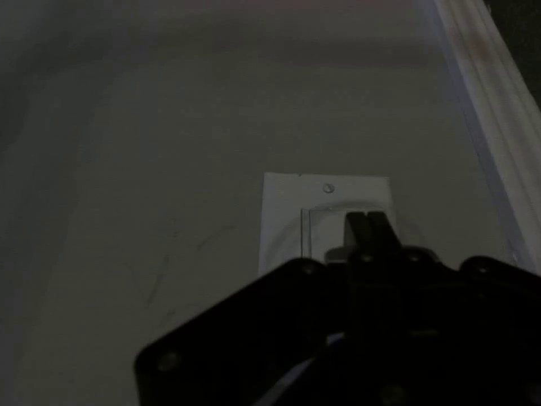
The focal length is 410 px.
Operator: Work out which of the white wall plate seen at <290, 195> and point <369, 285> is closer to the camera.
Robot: I'd say point <369, 285>.
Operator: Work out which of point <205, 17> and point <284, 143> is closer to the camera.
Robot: I'd say point <284, 143>.
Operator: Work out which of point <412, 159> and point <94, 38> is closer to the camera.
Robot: I'd say point <412, 159>.
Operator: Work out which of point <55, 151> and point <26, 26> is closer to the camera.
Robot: I'd say point <55, 151>.
